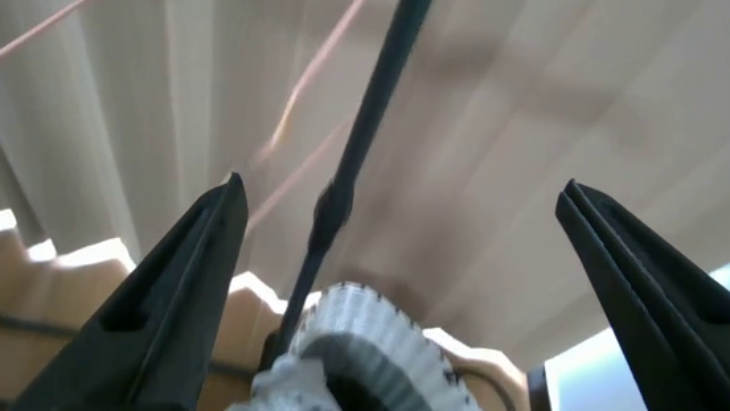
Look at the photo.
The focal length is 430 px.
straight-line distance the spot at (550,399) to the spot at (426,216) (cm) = 61.6
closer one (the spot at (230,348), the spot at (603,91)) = spot at (603,91)
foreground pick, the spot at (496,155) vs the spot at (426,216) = spot at (496,155)
